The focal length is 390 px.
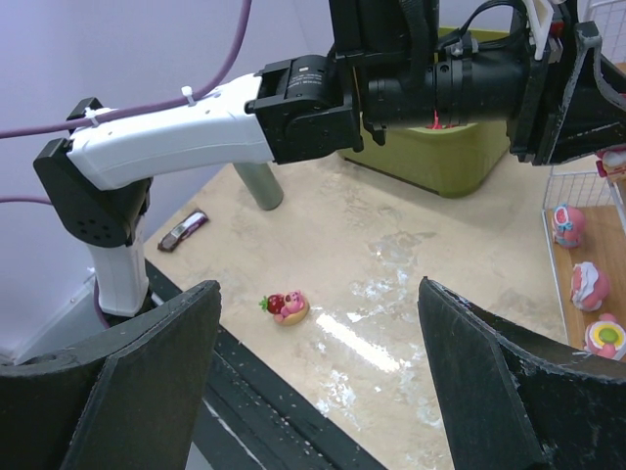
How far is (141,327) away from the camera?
95 mm

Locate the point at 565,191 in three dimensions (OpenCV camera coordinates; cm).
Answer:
(39.8, -8.0, 61.9)

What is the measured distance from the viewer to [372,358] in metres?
0.558

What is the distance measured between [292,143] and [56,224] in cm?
69.8

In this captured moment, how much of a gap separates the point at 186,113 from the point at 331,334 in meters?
0.403

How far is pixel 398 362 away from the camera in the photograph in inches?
21.32

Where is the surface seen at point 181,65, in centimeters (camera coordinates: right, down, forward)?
(-30.4, -38.3, 83.2)

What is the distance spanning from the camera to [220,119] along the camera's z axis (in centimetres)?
29.8

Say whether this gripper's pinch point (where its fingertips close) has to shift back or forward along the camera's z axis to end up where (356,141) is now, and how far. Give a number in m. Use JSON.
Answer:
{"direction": "forward", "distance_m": 0.146}

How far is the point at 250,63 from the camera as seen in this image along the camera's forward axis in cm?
95.8

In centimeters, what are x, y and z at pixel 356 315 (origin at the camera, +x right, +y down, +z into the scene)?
(5.6, 11.8, 60.7)

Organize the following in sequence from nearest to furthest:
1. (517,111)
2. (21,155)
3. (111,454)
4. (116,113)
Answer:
(111,454) → (517,111) → (116,113) → (21,155)

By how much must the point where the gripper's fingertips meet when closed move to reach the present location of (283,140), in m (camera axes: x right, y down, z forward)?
(-0.028, -0.097, 0.153)

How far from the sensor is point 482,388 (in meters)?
0.088

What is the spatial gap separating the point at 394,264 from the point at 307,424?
0.279 metres

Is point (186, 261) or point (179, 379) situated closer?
point (179, 379)

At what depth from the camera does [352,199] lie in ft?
2.497

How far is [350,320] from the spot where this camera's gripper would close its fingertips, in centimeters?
47.1

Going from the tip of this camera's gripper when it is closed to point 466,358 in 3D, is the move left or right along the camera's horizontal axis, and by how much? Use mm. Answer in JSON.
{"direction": "right", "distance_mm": 38}

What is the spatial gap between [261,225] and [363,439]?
45.6 cm

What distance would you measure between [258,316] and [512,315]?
1.304 ft

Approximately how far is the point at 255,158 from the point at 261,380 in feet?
1.297

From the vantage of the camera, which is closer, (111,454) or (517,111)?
(111,454)

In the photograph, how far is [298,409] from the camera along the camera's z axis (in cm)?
54.7

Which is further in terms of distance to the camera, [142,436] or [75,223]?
[75,223]

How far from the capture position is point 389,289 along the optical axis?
616 millimetres

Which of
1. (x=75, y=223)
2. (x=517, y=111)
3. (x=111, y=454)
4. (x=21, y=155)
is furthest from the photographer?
(x=21, y=155)
